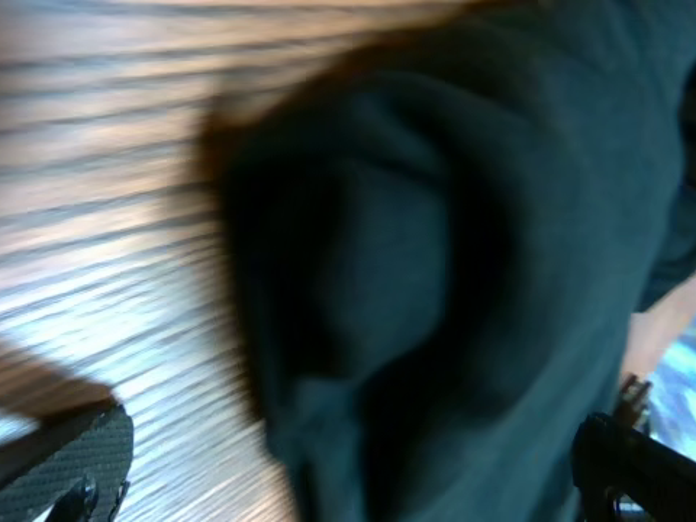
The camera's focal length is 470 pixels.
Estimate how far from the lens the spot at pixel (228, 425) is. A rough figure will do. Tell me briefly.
The camera sees the spot at pixel (228, 425) at a depth of 0.12 meters.

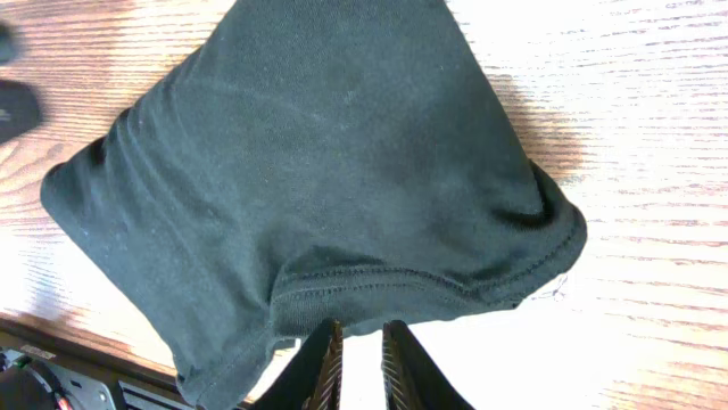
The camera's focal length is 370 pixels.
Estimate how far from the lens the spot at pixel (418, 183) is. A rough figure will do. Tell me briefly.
The camera sees the spot at pixel (418, 183) at a depth of 0.13 meters.

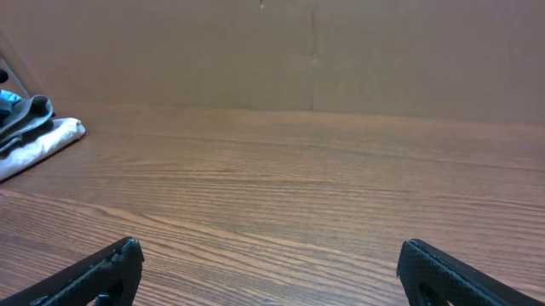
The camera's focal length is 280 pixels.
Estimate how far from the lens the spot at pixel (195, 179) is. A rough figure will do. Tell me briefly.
The camera sees the spot at pixel (195, 179) at a depth of 0.43 meters.

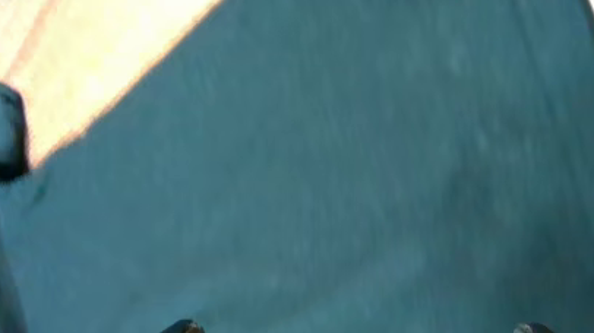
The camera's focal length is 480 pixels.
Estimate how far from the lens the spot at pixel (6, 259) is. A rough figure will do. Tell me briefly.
The camera sees the spot at pixel (6, 259) at a depth of 0.47 meters.

